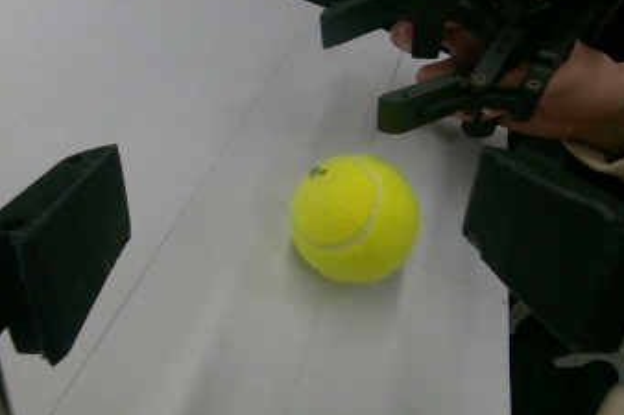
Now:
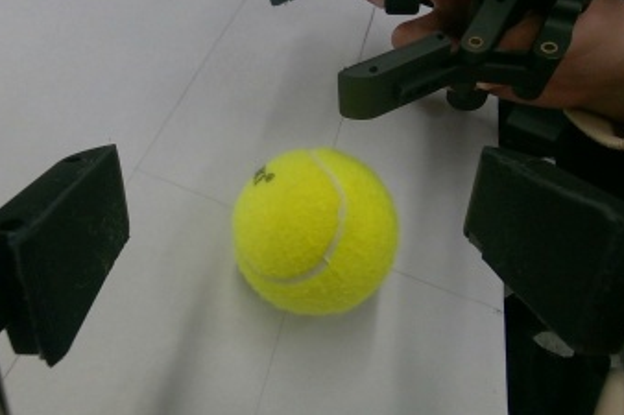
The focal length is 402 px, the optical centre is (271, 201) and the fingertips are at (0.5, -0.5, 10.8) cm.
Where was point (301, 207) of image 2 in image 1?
[348, 191]
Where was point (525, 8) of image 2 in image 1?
[522, 57]
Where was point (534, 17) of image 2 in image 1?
[527, 63]
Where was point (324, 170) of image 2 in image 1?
[364, 167]
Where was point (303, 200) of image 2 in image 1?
[350, 186]
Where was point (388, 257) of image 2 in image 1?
[412, 235]
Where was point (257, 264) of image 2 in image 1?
[312, 235]
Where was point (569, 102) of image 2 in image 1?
[564, 133]
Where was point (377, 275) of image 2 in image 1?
[403, 248]
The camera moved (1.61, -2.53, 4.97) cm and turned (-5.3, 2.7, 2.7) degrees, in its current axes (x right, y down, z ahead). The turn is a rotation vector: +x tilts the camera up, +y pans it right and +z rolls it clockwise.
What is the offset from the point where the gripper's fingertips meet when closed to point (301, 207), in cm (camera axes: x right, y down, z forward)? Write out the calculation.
Same point in image 1: (348, 191)
Lens distortion: small
With the camera's turn undone = (348, 191) rotated by (5.3, -2.7, -2.7) degrees = (328, 151)
Disparity in y = 151 − 207 = -56 px
Pixels from centre = 151 − 201 = -50 px
Depth = (focal length × move down − pixels from centre × move ahead) / disparity = (402 × (-2.53) − (-50) × 4.97) / (-56) = (-1017.06 − (-248.5)) / (-56) = -768.56 / (-56) = 13.7 cm
Right of the camera = (x − centre x) × depth / focal length = (301 − 271) × 13.7 / 402 = 1.0 cm
Down from the camera = (y − centre y) × depth / focal length = (207 − 201) × 13.7 / 402 = 0.2 cm
Offset = (right, down, depth) − fingertips = (1.0, 0.2, 13.7) − (0.5, -0.5, 10.8) = (0.5, 0.7, 2.9) cm
Between the fingers? no
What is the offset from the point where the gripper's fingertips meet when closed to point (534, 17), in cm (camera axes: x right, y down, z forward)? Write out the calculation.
Same point in image 1: (527, 63)
Lens distortion: small
With the camera's turn undone = (527, 63) rotated by (5.3, -2.7, -2.7) degrees = (503, 13)
Disparity in x = 503 − 534 = -31 px
Pixels from centre = 503 − 271 = 232 px
Depth = (focal length × move right − pixels from centre × move ahead) / disparity = (402 × 1.61 − 232 × 4.97) / (-31) = (647.22 − 1153.04) / (-31) = -505.82 / (-31) = 16.3 cm
Right of the camera = (x − centre x) × depth / focal length = (534 − 271) × 16.3 / 402 = 10.7 cm
Down from the camera = (y − centre y) × depth / focal length = (17 − 201) × 16.3 / 402 = -7.5 cm
Offset = (right, down, depth) − fingertips = (10.7, -7.5, 16.3) − (0.5, -0.5, 10.8) = (10.2, -7.0, 5.5) cm
Between the fingers? no
